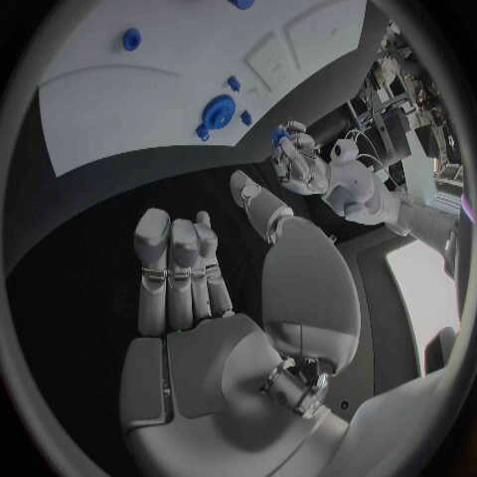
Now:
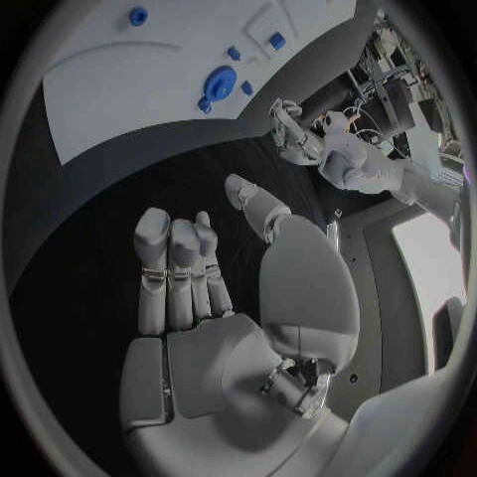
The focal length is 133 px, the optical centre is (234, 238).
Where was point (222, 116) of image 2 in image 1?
[220, 143]
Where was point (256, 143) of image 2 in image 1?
[256, 168]
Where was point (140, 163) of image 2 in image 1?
[137, 181]
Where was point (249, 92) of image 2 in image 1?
[248, 122]
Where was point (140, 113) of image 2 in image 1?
[138, 136]
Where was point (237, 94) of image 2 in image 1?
[235, 124]
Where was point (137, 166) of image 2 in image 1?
[134, 184]
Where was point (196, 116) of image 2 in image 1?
[194, 142]
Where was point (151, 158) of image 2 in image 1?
[148, 178]
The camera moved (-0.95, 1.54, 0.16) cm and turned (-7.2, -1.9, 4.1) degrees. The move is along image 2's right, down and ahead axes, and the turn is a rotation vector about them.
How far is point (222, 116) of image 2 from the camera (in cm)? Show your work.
Match in image 1: (220, 143)
Lens distortion: too large to triangulate
Depth by eye ≈ 28.2 cm
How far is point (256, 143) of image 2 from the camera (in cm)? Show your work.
Match in image 1: (256, 168)
Lens distortion: too large to triangulate
Depth by eye ≈ 120.6 cm
